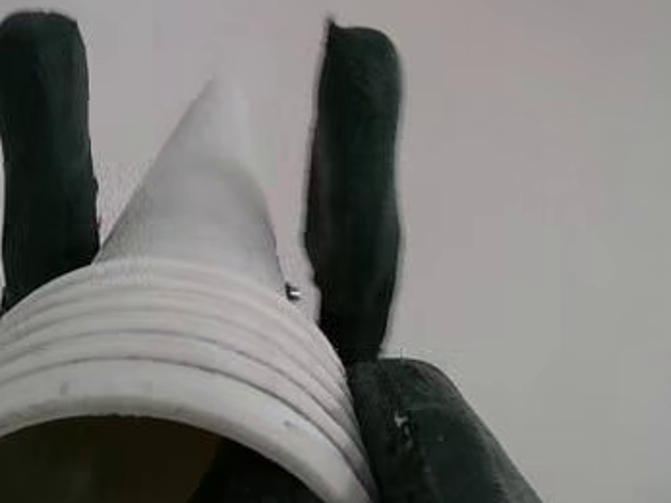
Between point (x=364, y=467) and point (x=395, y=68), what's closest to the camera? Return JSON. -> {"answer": "point (x=364, y=467)"}
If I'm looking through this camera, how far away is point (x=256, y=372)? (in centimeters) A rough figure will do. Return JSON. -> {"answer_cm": 7}
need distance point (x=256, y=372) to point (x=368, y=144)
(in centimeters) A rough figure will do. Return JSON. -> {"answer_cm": 8}
